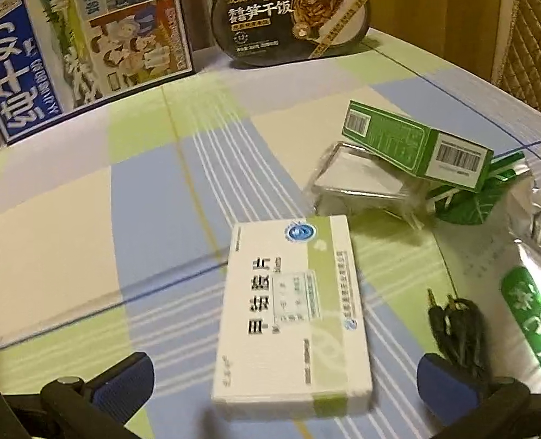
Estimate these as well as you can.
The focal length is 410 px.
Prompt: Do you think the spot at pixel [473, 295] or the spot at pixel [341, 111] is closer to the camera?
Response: the spot at pixel [473, 295]

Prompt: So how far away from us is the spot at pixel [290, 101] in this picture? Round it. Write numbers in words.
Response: seventeen inches

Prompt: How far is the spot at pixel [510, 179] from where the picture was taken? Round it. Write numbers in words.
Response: nine inches

